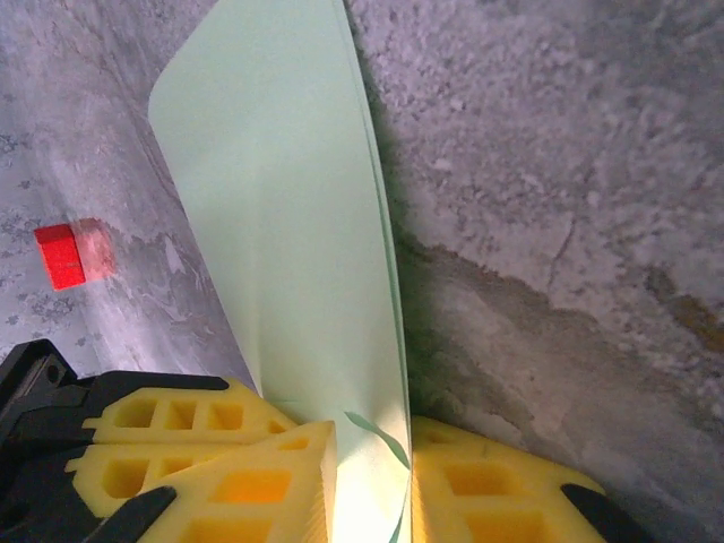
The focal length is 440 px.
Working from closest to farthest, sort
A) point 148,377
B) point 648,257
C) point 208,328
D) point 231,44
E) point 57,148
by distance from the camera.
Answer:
1. point 648,257
2. point 231,44
3. point 148,377
4. point 208,328
5. point 57,148

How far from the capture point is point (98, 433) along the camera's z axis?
118 millimetres

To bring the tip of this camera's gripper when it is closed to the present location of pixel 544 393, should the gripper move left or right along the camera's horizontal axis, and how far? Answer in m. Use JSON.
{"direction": "right", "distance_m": 0.027}

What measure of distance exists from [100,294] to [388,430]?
16.26 inches

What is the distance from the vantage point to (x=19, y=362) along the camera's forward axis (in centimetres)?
14.6

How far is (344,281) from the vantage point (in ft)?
0.320

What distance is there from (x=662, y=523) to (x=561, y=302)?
1.28 inches

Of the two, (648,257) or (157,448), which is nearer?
(648,257)

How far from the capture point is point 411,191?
76mm

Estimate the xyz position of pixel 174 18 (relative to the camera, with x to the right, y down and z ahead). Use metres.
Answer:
(-0.055, -0.074, 0.127)

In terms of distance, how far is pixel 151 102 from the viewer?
0.511 feet

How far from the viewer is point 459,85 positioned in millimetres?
63

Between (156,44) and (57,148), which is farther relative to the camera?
(57,148)

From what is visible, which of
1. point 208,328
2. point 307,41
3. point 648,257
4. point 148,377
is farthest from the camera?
point 208,328

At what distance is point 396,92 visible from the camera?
7.2 centimetres

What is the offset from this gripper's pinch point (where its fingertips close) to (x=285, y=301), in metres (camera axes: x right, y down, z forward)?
(-0.022, -0.027, 0.027)

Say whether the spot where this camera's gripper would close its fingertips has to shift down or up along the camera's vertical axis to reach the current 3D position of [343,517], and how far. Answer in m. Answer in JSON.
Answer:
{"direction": "down", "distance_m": 0.038}

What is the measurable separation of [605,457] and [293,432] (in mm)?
52

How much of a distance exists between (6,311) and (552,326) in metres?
0.730

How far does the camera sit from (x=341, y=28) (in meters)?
0.077

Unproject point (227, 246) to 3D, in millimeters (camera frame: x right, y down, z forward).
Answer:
(-43, -8, 139)

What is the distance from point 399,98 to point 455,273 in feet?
0.099

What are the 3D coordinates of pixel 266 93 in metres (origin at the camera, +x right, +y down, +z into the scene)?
(-0.022, -0.040, 0.099)

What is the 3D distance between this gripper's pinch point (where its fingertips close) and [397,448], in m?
0.010

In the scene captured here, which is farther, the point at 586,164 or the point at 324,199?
the point at 324,199

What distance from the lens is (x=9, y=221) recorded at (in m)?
0.588

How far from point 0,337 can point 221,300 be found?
24.19 inches
